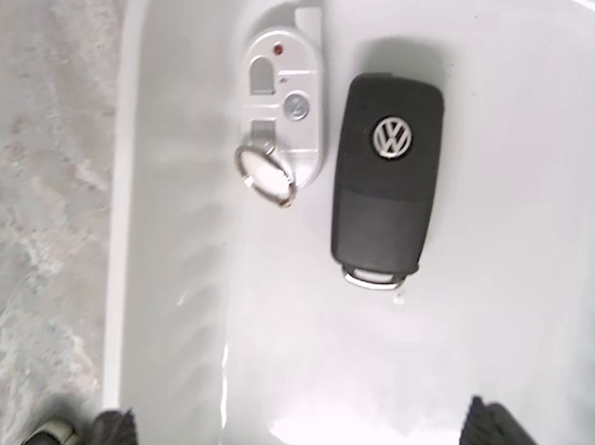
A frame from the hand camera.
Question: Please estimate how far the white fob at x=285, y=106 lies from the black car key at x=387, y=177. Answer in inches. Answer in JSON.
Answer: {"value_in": 1.7}

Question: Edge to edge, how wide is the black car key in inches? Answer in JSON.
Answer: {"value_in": 1.3}

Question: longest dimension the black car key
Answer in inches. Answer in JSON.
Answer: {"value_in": 2.7}

